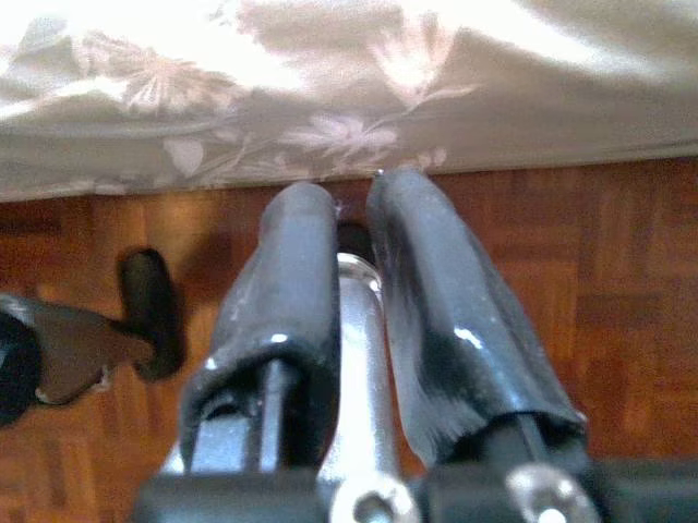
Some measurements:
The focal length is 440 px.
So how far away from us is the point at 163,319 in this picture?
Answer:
Roughly 612 millimeters from the viewpoint.
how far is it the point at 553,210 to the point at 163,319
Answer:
Close to 595 millimeters.
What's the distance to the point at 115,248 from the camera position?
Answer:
The camera is 690 millimeters from the point at 115,248.
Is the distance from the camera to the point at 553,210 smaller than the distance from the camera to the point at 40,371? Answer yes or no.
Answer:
No.
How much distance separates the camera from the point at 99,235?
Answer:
About 688 millimeters from the camera.
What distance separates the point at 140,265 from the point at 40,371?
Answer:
I'd say 267 millimeters.
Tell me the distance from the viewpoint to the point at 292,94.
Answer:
The camera is 257 millimeters from the point at 292,94.
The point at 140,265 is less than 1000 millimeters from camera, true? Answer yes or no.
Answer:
Yes.
